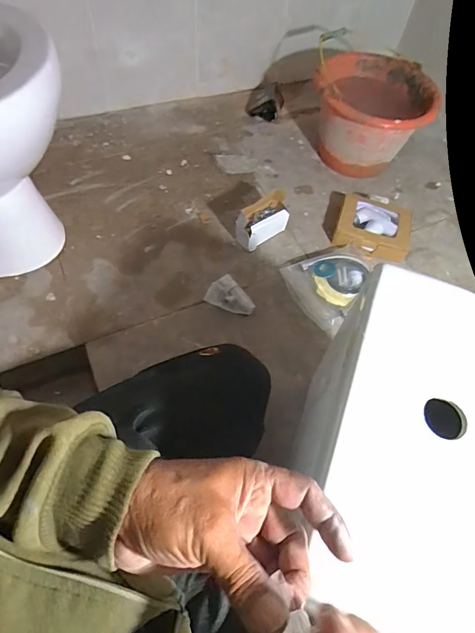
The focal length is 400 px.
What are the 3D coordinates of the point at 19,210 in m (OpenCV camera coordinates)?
(-0.408, -0.198, 0.758)

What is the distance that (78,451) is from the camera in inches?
10.03

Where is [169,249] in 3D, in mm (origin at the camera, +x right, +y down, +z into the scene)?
(-150, -146, 884)

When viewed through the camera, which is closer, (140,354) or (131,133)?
(140,354)

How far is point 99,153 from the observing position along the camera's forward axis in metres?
1.03

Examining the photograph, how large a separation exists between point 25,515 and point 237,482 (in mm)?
127

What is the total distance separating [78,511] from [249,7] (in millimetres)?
1284

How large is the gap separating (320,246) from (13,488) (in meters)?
0.78

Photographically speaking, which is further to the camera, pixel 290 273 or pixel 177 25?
pixel 177 25

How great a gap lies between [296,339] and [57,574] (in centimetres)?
59.4

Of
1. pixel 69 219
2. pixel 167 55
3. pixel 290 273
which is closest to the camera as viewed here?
pixel 290 273

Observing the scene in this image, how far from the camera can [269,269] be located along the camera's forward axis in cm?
86.6

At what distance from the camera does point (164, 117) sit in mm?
1106

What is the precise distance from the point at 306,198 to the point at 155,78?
646 millimetres

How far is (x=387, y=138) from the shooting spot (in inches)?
35.41

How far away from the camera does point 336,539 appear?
0.853 feet

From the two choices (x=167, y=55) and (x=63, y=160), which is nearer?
(x=63, y=160)

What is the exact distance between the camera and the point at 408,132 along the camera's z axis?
35.82 inches

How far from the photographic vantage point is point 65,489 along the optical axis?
0.24 metres

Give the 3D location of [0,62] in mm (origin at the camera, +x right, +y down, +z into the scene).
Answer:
(-383, -410, 653)

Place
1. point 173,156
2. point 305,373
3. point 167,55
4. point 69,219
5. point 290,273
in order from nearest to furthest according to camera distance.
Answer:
point 305,373 < point 290,273 < point 69,219 < point 173,156 < point 167,55

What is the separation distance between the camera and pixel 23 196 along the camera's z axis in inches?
28.91

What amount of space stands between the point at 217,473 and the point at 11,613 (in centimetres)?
13.0
